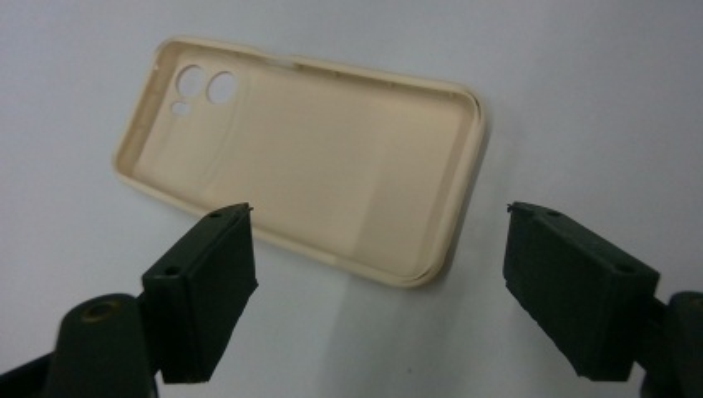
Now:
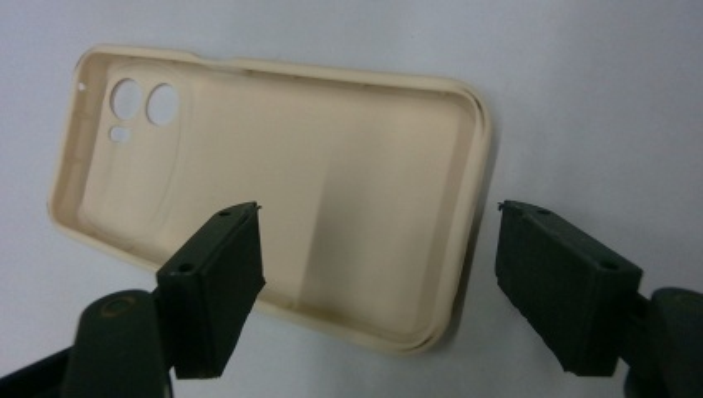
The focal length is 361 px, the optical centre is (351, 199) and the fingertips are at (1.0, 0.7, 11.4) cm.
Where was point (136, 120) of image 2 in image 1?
[197, 98]
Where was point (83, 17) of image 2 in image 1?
[166, 13]
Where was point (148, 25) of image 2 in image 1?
[220, 25]
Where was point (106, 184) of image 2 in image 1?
[163, 147]
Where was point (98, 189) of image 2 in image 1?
[155, 150]
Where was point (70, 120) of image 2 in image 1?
[143, 93]
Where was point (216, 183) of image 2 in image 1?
[260, 152]
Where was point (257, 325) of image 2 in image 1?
[284, 266]
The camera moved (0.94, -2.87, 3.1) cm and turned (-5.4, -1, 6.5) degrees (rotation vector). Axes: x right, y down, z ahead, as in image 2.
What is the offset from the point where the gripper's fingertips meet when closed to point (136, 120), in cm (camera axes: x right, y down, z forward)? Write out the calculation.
In image 1: (197, 98)
Lens distortion: small
Corrected for the turn = (197, 98) rotated by (5.4, 1, -6.5) degrees = (187, 80)
Parallax in x = 187 - 136 = 51 px
Pixels from centre = 187 - 351 = -164 px
Depth = (focal length × move right - pixels from centre × move ahead) / parallax = (361 × 0.94 - (-164) × 3.1) / 51 = (339.34 - (-508.4)) / 51 = 847.74 / 51 = 16.6 cm
Right of the camera = (x - centre x) × depth / focal length = (136 - 351) × 16.6 / 361 = -9.9 cm
Down from the camera = (y - centre y) × depth / focal length = (120 - 199) × 16.6 / 361 = -3.6 cm
Offset = (right, down, depth) - fingertips = (-9.9, -3.6, 16.6) - (1.0, 0.7, 11.4) = (-10.9, -4.3, 5.2) cm
Between the fingers? no
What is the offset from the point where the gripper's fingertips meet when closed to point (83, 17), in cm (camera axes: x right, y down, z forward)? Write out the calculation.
In image 1: (166, 13)
Lens distortion: small
Corrected for the turn = (166, 13) rotated by (5.4, 1, -6.5) degrees = (142, -7)
Parallax in x = 142 - 83 = 59 px
Pixels from centre = 142 - 351 = -209 px
Depth = (focal length × move right - pixels from centre × move ahead) / parallax = (361 × 0.94 - (-209) × 3.1) / 59 = (339.34 - (-647.9)) / 59 = 987.24 / 59 = 16.7 cm
Right of the camera = (x - centre x) × depth / focal length = (83 - 351) × 16.7 / 361 = -12.4 cm
Down from the camera = (y - centre y) × depth / focal length = (17 - 199) × 16.7 / 361 = -8.4 cm
Offset = (right, down, depth) - fingertips = (-12.4, -8.4, 16.7) - (1.0, 0.7, 11.4) = (-13.4, -9.1, 5.3) cm
Between the fingers? no
